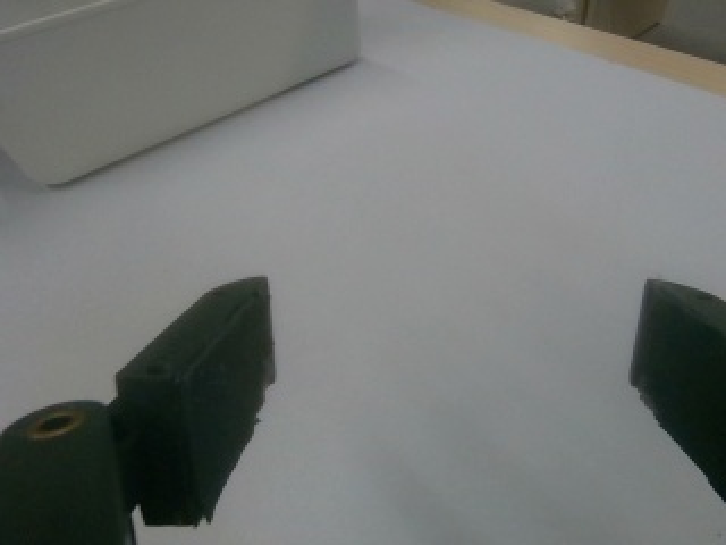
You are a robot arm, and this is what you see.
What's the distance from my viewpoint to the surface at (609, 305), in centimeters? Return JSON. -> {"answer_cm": 21.4}
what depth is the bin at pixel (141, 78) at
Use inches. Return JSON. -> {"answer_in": 12.8}
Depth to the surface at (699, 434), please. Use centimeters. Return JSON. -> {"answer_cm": 7.5}
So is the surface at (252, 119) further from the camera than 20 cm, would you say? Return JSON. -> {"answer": true}
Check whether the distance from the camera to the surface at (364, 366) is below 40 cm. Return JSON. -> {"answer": true}
